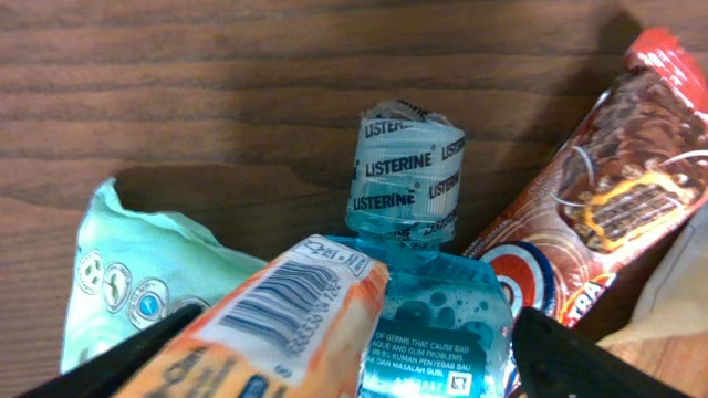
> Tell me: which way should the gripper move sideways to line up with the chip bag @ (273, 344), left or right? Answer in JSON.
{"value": "left"}
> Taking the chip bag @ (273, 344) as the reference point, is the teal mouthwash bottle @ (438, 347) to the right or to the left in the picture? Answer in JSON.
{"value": "right"}
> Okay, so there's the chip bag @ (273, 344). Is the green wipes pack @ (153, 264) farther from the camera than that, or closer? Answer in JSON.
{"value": "farther"}
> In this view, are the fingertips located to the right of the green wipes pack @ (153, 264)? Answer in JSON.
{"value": true}
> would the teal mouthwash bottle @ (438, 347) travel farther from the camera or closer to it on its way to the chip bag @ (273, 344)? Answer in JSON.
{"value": "closer"}
